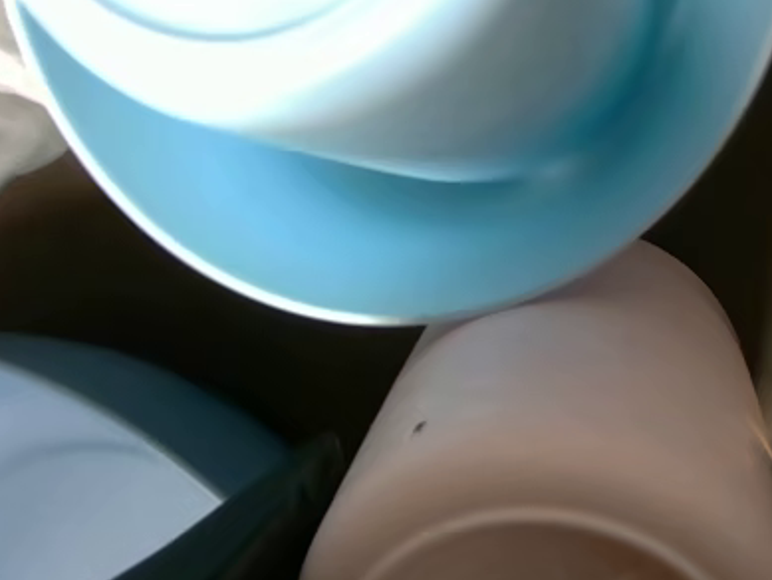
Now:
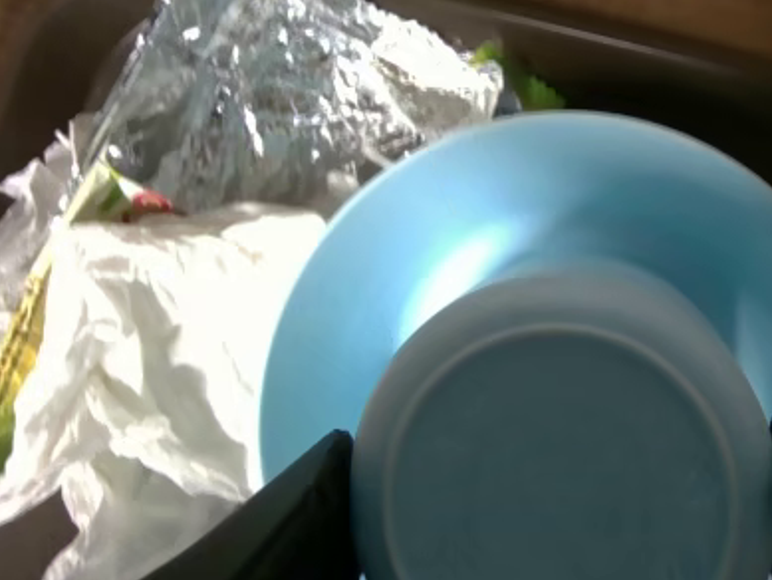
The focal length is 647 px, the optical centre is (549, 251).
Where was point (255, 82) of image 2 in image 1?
out of view
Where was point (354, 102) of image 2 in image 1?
out of view
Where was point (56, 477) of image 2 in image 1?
out of view
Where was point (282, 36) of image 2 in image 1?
out of view
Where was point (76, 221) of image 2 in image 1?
out of view
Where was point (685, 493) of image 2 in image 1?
moved
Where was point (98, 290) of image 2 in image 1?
out of view
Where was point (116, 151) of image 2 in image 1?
out of view
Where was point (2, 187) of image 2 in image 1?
out of view
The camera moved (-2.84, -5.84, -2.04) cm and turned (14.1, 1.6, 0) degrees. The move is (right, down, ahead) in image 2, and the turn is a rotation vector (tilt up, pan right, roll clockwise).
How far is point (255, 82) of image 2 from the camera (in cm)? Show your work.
In image 1: out of view, so can't triangulate
Depth by eye ≈ 15.7 cm
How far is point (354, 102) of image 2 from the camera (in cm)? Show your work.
In image 1: out of view, so can't triangulate
Depth by eye ≈ 16.3 cm
